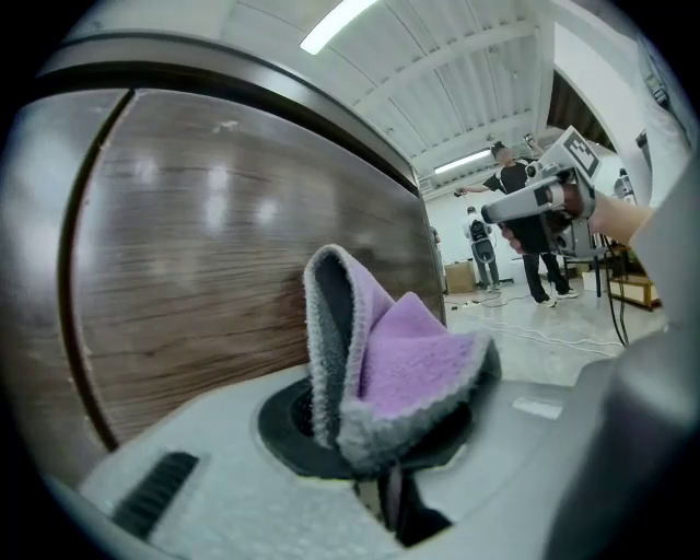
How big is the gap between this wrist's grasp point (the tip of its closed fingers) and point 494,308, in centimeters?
225.3

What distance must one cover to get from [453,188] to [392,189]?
15.528 feet

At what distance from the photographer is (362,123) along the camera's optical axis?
163 mm

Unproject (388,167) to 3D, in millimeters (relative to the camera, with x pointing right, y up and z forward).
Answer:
(47, 155, 210)

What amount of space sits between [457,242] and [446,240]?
11.59 inches

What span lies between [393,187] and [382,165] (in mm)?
36

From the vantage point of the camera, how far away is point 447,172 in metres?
3.476

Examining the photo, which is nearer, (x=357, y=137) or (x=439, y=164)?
(x=357, y=137)

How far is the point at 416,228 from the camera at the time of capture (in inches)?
9.16

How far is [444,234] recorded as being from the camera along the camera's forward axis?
13.303ft

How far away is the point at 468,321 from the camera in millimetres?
1475

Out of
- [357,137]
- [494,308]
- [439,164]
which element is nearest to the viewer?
[357,137]

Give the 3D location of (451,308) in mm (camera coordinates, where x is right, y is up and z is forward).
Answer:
(1340, -463, 2114)

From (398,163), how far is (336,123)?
0.428ft

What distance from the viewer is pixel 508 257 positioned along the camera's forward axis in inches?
119.93

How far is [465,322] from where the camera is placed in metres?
1.478

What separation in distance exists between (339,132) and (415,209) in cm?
15.9

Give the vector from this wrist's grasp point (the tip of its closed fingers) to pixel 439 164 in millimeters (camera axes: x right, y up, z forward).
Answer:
(1874, 2577, 2976)

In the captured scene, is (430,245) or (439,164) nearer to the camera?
(430,245)

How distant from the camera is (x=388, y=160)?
0.200 meters

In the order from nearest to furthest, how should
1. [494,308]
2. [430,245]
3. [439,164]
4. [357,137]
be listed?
[357,137] < [430,245] < [494,308] < [439,164]

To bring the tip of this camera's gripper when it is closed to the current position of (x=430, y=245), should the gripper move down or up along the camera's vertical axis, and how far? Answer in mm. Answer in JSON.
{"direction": "up", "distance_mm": 107}

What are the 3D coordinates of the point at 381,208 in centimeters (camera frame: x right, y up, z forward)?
(2.7, 7.3, 17.0)

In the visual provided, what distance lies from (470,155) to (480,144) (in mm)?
381

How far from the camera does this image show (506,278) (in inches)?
120.95
